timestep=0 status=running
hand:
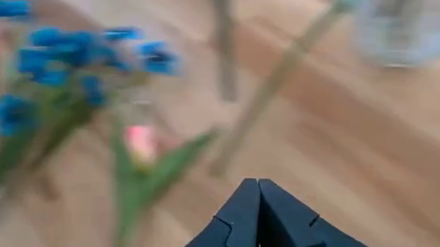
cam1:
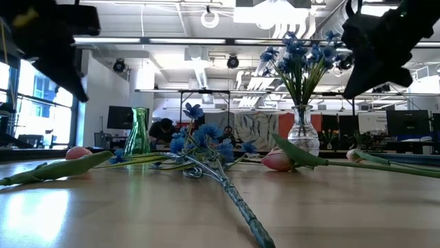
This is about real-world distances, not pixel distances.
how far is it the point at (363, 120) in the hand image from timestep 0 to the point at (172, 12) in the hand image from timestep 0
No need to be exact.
21 cm
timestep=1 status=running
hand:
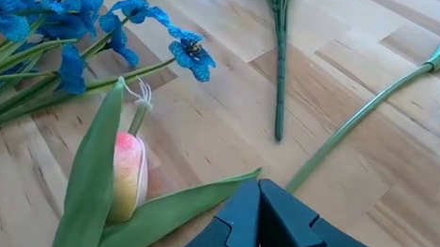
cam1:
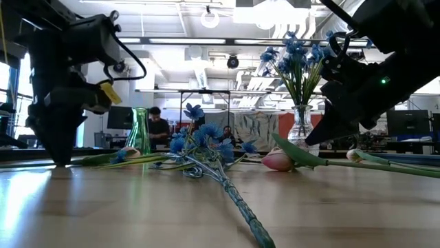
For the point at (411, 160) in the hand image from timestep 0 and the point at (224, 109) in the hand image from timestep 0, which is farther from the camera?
The point at (224, 109) in the hand image from timestep 0
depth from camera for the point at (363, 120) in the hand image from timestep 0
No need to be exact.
22 cm
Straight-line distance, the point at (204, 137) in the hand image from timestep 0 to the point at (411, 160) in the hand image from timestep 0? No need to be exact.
16 cm
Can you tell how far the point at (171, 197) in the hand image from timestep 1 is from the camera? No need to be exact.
14 cm
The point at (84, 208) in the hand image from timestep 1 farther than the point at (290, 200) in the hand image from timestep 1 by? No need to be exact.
3 cm
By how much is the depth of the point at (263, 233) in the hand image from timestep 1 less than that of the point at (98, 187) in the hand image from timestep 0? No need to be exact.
18 cm
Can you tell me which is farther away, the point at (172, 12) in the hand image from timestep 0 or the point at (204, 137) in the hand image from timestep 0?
The point at (172, 12) in the hand image from timestep 0
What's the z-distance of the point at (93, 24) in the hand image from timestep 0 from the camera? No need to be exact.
35 cm
